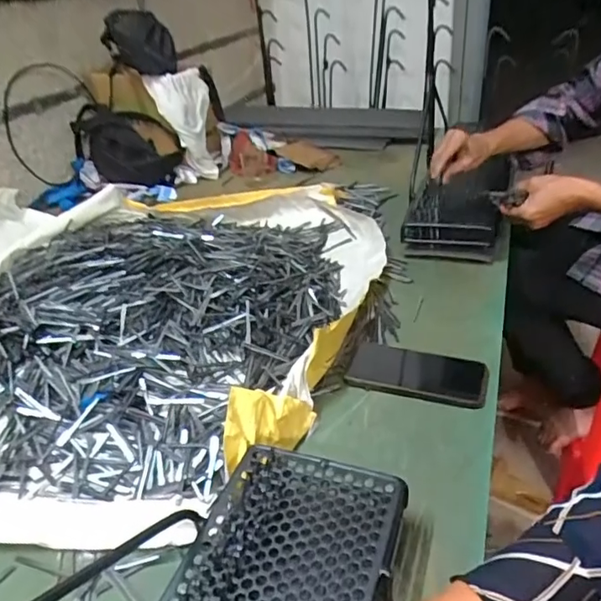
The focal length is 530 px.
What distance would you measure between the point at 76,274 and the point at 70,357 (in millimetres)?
131

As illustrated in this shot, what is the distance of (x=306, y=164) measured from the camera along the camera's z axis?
1.361m

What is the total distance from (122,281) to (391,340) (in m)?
0.399

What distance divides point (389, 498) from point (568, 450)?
85.4cm

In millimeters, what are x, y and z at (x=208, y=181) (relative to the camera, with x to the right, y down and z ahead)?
(-236, -305, 1369)

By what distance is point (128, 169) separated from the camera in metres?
1.324

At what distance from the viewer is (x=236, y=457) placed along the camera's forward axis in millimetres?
507

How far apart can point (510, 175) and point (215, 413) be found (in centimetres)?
76.8

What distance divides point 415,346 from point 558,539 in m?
0.397

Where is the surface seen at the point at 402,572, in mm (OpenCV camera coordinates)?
(86, 231, 452)

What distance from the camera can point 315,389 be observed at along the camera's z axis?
65.2 cm

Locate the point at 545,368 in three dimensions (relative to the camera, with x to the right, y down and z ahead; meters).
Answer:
(0.592, 0.163, 1.288)

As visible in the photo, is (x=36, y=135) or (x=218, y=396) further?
(x=36, y=135)

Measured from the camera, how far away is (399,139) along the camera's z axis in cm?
139.5

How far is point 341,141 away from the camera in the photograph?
150.1 cm

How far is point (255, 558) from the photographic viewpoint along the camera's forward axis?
40.5cm

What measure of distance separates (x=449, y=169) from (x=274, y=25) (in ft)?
5.475

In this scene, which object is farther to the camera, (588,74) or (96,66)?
(96,66)

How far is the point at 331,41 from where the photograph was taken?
6.941ft

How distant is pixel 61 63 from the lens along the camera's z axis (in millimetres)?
1378

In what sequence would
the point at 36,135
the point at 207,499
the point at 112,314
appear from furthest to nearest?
the point at 36,135 > the point at 112,314 > the point at 207,499

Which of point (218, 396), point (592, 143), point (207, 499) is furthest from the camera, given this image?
point (592, 143)

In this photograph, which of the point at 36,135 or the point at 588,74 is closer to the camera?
the point at 588,74
